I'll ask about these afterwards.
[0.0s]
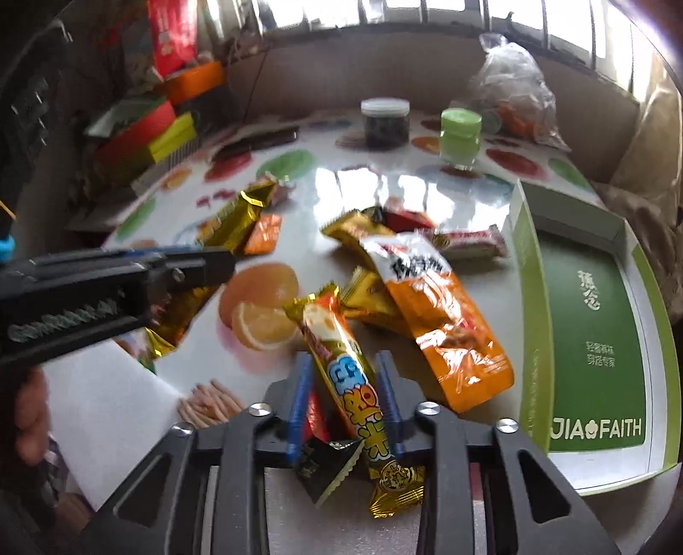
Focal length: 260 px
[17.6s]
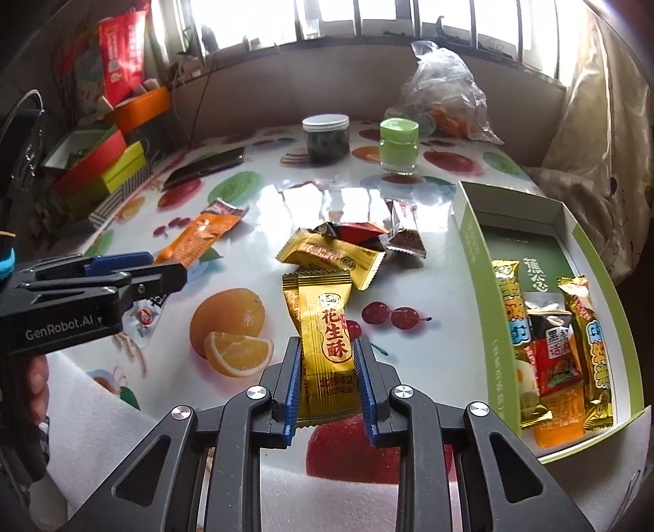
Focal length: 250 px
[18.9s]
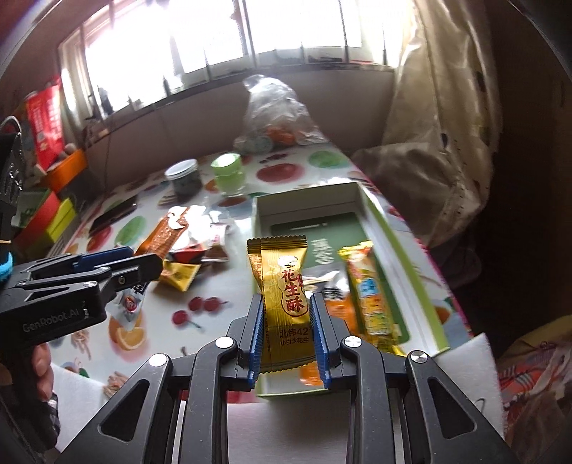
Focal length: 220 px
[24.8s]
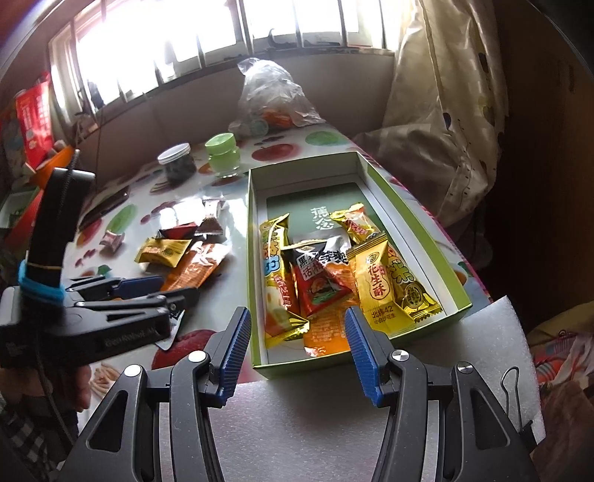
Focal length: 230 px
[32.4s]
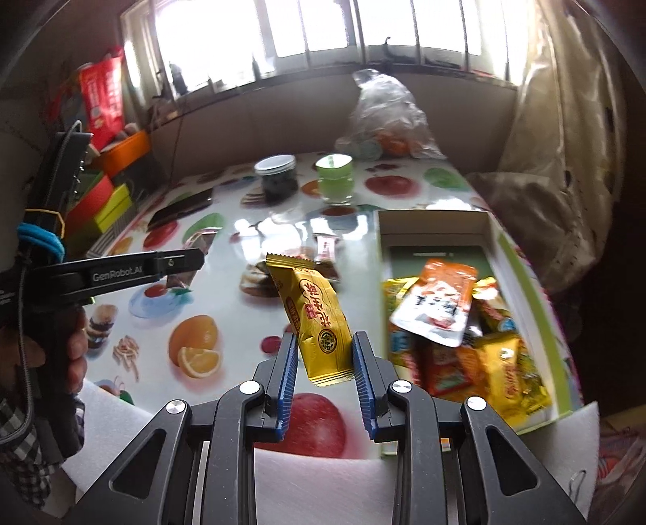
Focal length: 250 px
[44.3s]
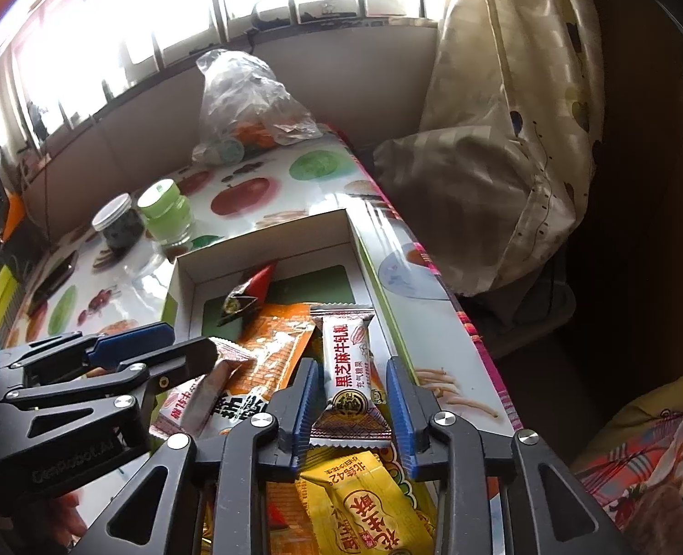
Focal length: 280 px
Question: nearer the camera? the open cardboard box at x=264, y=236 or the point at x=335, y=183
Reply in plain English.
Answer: The open cardboard box at x=264, y=236.

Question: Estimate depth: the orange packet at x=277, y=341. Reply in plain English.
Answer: Looks like 6.4 in.

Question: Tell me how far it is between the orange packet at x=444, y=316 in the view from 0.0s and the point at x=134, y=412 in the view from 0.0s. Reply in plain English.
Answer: About 8.6 in.

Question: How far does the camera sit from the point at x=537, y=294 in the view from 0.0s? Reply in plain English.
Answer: The point at x=537, y=294 in the view from 0.0s sits about 5.0 in away.

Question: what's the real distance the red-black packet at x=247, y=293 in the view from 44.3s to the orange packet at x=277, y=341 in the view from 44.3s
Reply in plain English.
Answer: Best guess: 1.7 in.

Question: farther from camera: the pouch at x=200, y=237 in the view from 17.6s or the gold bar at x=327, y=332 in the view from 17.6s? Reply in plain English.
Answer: Looks like the pouch.

